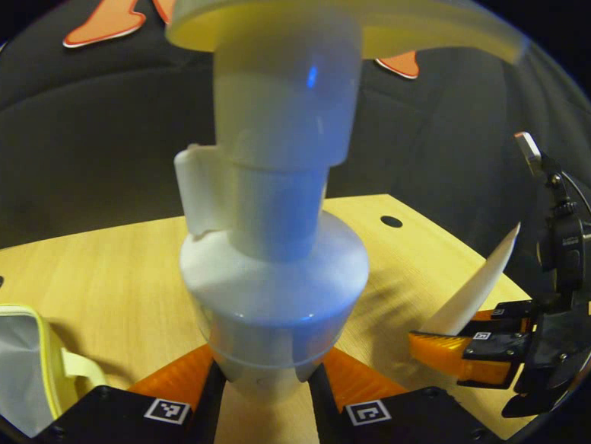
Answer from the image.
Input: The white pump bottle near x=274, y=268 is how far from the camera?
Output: 6.3 centimetres.
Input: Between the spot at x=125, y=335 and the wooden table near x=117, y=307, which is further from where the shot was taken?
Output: The wooden table near x=117, y=307.
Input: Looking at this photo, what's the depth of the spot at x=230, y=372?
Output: 8.6 centimetres.
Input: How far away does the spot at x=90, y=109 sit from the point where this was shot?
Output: 22.1 centimetres.
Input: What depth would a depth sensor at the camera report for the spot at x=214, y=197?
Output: 6.6 centimetres.
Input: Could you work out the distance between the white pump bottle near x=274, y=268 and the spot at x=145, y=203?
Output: 40.9 centimetres.
